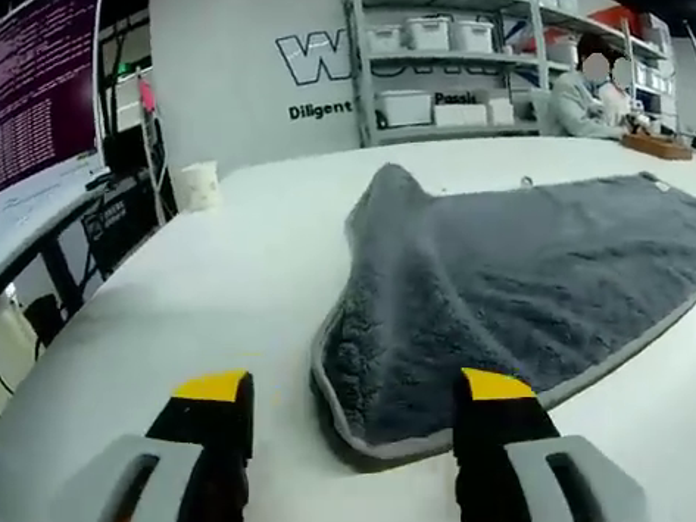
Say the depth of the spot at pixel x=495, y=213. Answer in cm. 33.4 cm, roughly.
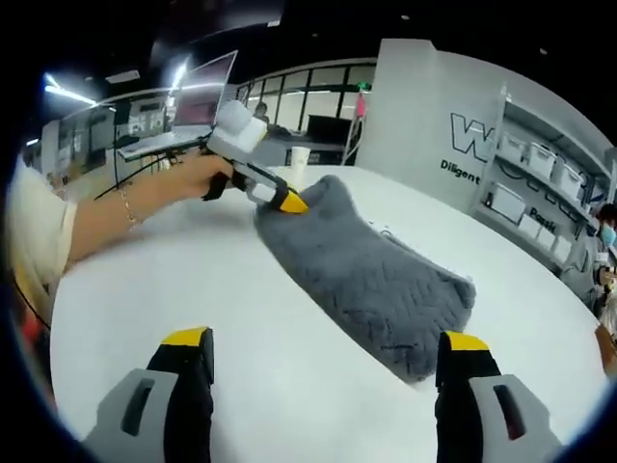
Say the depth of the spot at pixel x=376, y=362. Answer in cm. 15.8 cm, roughly.
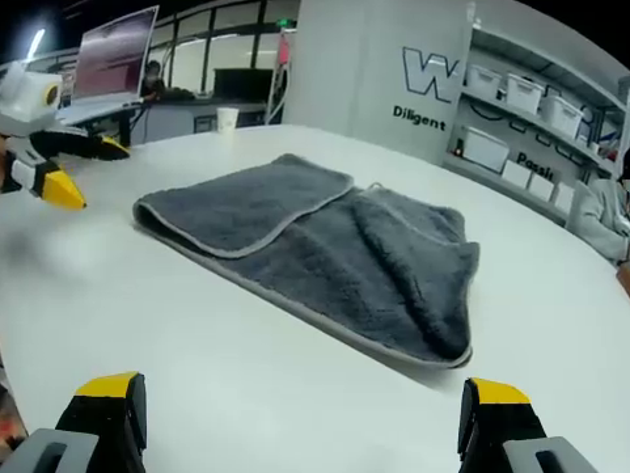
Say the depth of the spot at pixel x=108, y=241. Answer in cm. 24.6 cm, roughly.
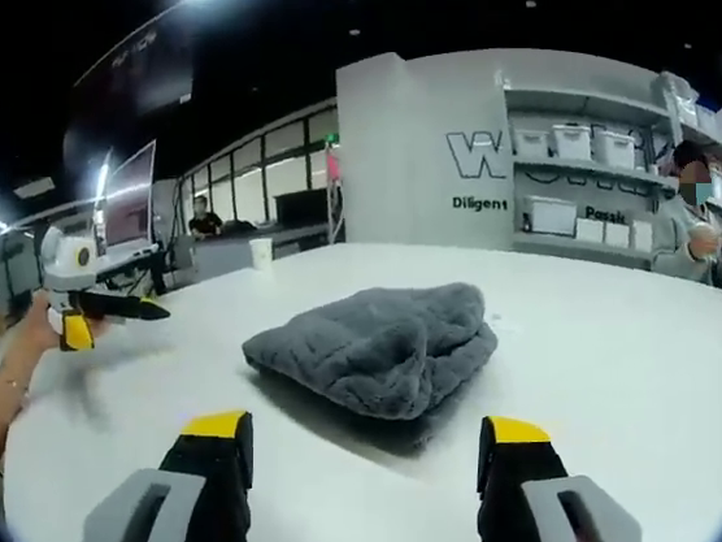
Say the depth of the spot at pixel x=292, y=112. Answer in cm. 357.8 cm, roughly.
